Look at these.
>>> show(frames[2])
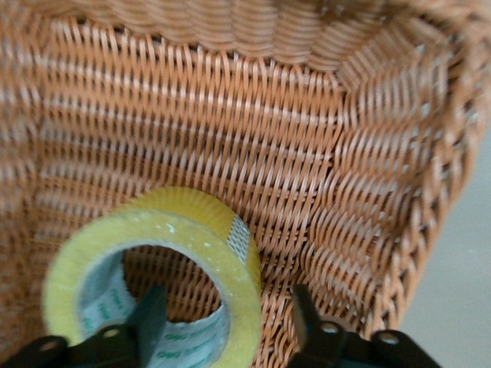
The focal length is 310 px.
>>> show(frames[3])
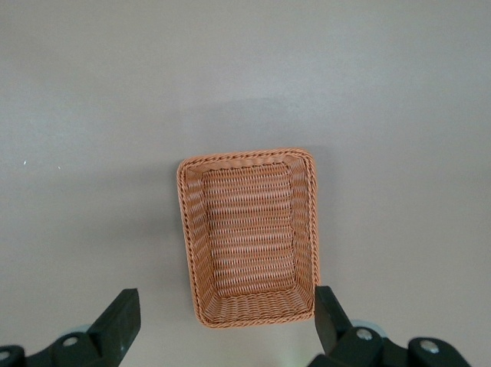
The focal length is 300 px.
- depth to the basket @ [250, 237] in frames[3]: 594 millimetres
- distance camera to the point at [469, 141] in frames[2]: 108 millimetres
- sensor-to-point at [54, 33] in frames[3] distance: 522 millimetres
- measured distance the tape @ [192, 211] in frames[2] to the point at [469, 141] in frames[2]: 117 millimetres
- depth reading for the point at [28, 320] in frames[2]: 209 millimetres
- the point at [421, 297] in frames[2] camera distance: 195 millimetres
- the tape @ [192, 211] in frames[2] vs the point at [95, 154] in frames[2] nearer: the tape @ [192, 211] in frames[2]
